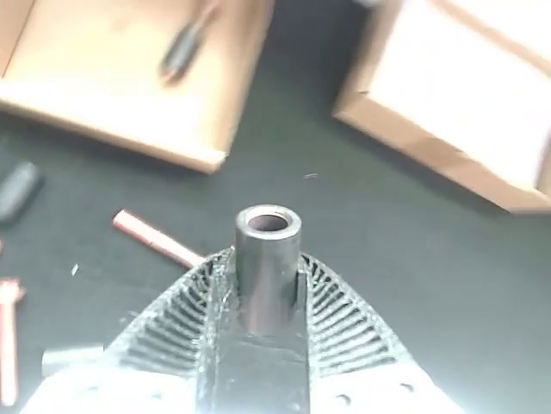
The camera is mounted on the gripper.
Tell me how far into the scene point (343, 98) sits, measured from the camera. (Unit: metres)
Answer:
0.332 m
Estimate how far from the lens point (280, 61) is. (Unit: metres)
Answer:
0.331 m
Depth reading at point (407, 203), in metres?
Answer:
0.353 m
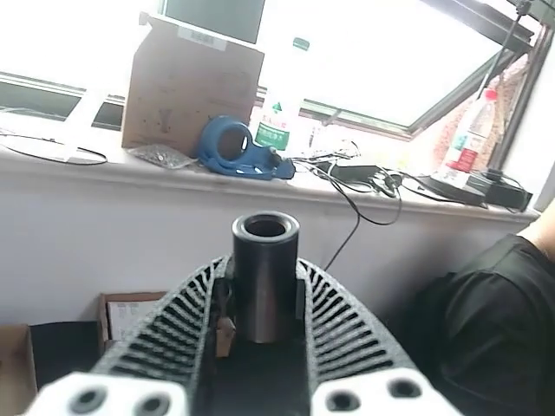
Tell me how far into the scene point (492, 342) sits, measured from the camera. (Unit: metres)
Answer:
0.679 m
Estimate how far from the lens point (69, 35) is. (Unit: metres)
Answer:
0.628 m
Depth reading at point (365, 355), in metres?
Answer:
0.089 m
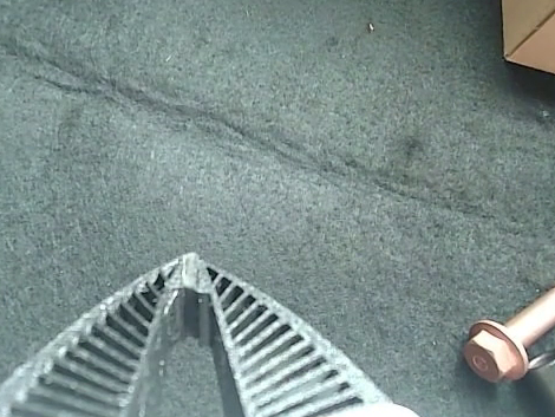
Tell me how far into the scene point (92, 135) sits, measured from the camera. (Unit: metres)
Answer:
0.171 m
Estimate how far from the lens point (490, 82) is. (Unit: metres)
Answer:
0.225 m
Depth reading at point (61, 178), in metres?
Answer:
0.163 m
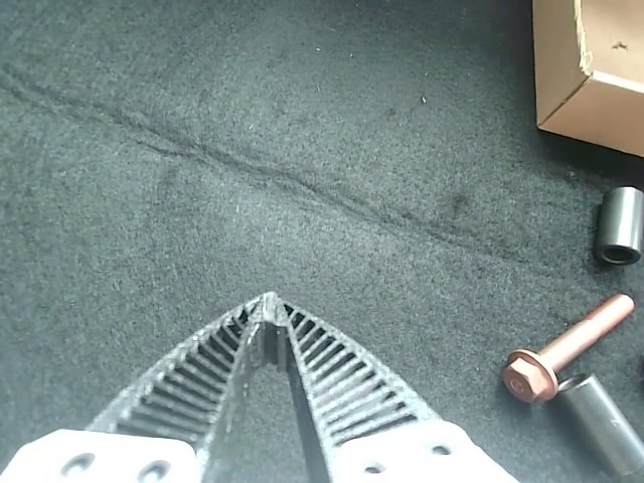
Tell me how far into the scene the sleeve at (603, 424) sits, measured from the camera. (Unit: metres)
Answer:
0.156 m
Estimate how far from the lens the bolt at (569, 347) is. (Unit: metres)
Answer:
0.169 m
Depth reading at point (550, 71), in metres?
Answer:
0.229 m
